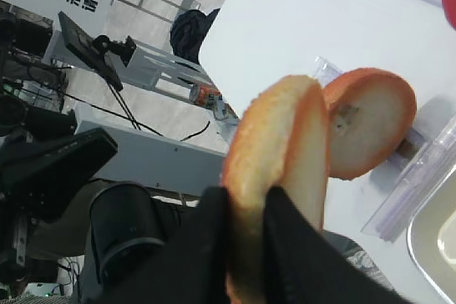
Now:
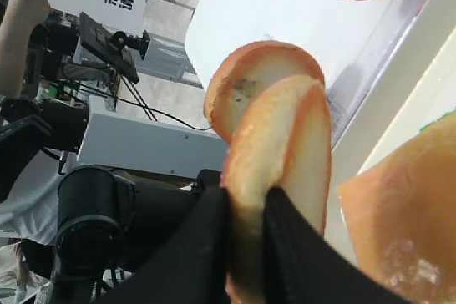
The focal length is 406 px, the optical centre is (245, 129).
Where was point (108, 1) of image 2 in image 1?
[71, 1]
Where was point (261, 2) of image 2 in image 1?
[309, 23]
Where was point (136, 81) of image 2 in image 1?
[120, 88]
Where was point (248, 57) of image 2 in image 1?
[358, 83]
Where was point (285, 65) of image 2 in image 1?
[387, 93]
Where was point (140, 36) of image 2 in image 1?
[124, 42]
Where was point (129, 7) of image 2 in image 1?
[92, 9]
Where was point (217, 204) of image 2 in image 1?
on the gripper
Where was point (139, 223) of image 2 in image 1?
hidden
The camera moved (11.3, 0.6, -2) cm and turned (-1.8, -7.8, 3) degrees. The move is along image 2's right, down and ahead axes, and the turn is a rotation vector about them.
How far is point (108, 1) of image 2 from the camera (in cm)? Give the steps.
In image 1: (71, 1)
Lens distortion: small
Corrected for the turn = (71, 1) rotated by (1.8, 7.8, -3) degrees = (125, 1)
Disparity in x = 125 - 108 = 17 px
Pixels from centre = 125 - 245 = -120 px
Depth = (focal length · move right - pixels from centre · move ahead) / disparity = (406 · 11.3 - (-120) · (-2)) / 17 = (4587.8 - 240) / 17 = 4347.8 / 17 = 255.8 cm
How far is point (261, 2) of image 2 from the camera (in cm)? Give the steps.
In image 1: (309, 23)
Lens distortion: small
Corrected for the turn = (309, 23) rotated by (1.8, 7.8, -3) degrees = (362, 1)
Disparity in x = 362 - 261 = 101 px
Pixels from centre = 362 - 245 = 117 px
Depth = (focal length · move right - pixels from centre · move ahead) / disparity = (406 · 11.3 - 117 · (-2)) / 101 = (4587.8 - (-234)) / 101 = 4821.8 / 101 = 47.7 cm
